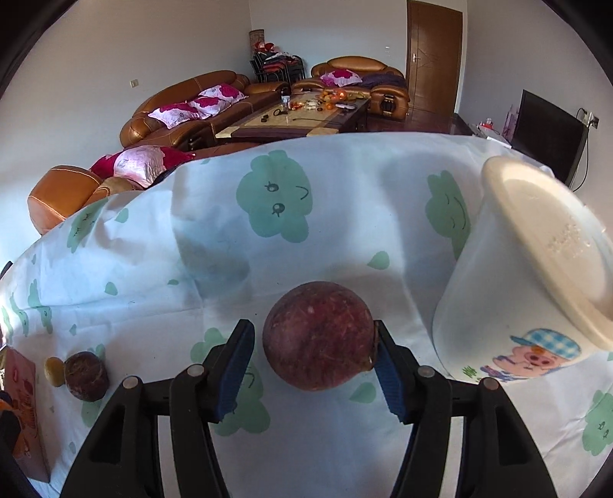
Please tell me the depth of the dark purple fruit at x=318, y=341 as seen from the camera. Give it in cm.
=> roughly 9 cm
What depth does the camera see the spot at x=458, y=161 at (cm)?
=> roughly 15 cm
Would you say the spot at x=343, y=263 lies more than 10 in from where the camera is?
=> no
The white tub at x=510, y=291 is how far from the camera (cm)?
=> roughly 5 cm
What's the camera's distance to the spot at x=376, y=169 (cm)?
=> roughly 14 cm
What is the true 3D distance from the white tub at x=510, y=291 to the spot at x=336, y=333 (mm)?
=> roughly 67 mm
